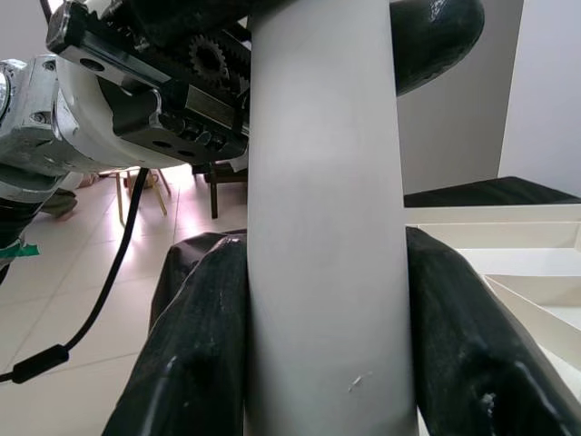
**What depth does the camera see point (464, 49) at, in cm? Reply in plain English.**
Depth: 9.3 centimetres.

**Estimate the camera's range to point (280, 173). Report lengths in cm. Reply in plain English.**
Roughly 7.4 centimetres.

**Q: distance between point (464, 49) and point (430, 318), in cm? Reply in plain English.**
Just about 6.9 centimetres.

